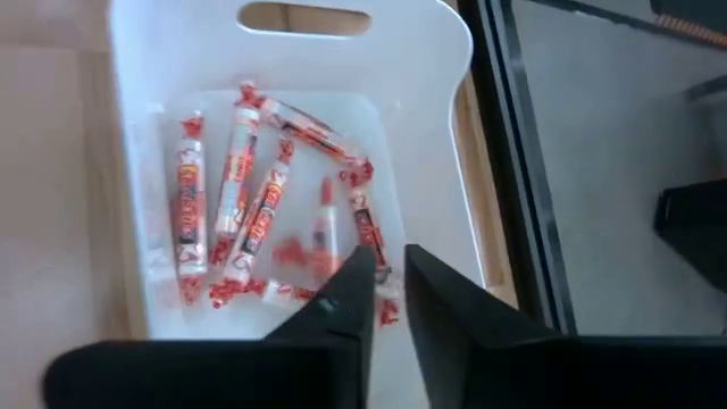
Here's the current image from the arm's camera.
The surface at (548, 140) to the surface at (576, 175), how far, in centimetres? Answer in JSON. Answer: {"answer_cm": 21.6}
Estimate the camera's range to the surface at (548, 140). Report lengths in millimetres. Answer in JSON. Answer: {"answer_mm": 1631}
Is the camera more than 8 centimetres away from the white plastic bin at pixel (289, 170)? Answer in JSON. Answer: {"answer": true}
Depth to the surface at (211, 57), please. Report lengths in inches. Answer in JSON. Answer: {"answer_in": 6.3}
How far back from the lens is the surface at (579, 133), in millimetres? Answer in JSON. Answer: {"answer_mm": 1731}
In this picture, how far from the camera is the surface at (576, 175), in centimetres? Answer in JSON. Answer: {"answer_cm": 166.6}
